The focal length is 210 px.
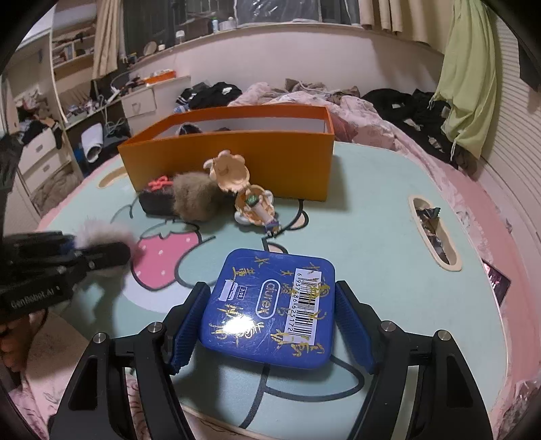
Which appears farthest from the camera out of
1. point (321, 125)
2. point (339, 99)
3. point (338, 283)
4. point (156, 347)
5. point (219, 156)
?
point (339, 99)

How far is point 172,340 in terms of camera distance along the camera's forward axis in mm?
66

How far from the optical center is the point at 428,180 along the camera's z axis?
24.2 centimetres

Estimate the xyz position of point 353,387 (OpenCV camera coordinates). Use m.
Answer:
(0.048, 0.082, 0.088)

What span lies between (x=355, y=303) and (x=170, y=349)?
0.080 metres

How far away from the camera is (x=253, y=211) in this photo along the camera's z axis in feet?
0.555

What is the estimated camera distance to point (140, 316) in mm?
113

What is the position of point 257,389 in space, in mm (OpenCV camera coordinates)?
(-5, 78, 89)

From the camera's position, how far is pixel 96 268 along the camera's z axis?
0.383 feet

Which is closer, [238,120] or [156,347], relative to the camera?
[156,347]

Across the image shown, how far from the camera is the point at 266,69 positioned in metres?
0.972

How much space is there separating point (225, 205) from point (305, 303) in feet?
0.436

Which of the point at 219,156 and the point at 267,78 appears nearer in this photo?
the point at 219,156

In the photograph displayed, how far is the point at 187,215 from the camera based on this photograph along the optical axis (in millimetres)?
174

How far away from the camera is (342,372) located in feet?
0.314

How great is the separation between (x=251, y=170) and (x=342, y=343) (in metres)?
0.159

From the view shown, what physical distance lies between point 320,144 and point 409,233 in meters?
0.122

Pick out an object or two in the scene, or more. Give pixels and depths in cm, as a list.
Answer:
- shell toy (247,190): 17.2 cm
- blue tin (271,305): 10.0 cm
